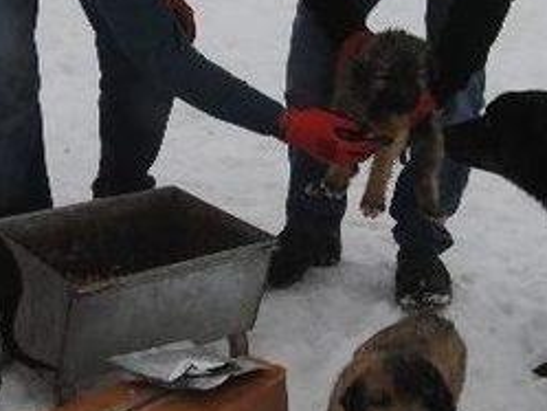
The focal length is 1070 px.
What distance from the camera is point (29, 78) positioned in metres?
4.23

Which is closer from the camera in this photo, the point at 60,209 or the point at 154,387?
the point at 154,387

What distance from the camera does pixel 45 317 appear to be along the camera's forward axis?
3.40 m

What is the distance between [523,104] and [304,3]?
0.97 metres

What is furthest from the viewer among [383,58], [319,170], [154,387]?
[319,170]

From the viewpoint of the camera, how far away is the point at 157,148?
15.7 ft

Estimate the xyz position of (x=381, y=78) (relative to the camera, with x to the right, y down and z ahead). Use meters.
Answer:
(0.38, -0.45, 3.77)

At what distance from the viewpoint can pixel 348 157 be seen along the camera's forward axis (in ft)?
11.7

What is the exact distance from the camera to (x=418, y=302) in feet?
14.3

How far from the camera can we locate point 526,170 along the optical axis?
12.1ft

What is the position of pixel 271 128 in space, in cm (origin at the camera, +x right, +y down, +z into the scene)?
(-1, -25, 353)

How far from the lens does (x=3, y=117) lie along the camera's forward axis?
423 centimetres

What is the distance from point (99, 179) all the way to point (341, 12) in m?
1.51

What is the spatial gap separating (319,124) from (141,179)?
163cm

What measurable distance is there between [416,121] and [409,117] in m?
0.07

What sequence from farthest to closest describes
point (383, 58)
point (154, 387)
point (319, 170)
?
point (319, 170) > point (383, 58) > point (154, 387)

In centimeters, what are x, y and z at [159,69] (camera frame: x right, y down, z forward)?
(-38, -46, 356)

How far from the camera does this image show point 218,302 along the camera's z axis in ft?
11.7

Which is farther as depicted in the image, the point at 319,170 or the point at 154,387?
the point at 319,170

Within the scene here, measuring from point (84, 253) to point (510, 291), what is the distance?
1809 millimetres

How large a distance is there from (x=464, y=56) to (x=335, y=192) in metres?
0.93

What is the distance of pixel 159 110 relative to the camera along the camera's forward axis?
4.61 metres
